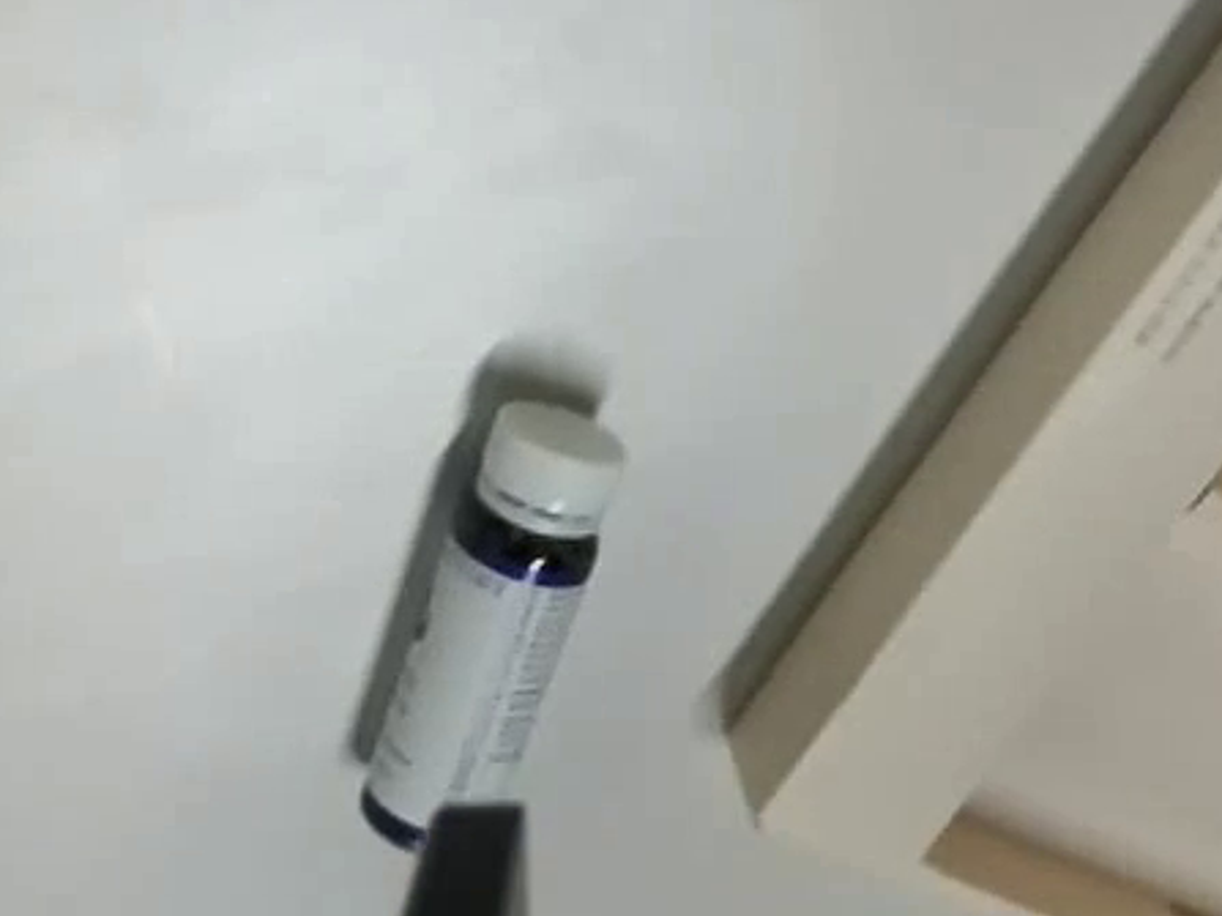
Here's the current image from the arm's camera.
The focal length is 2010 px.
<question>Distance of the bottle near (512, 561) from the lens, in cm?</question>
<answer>about 33.4 cm</answer>
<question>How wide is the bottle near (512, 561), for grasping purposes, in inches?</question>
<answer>about 0.9 in</answer>
